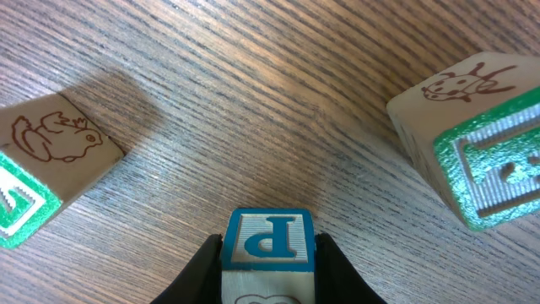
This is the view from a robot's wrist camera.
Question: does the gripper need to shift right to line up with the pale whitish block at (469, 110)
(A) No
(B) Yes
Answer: B

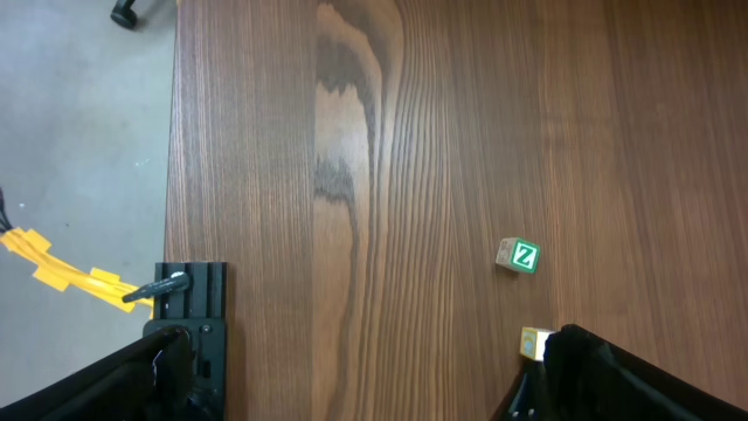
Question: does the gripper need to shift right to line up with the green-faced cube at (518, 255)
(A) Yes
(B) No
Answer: A

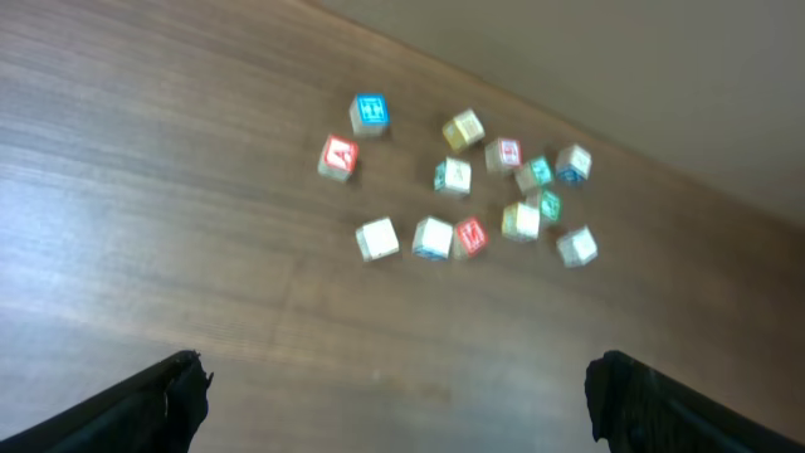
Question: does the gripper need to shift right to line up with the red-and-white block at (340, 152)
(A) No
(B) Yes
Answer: A

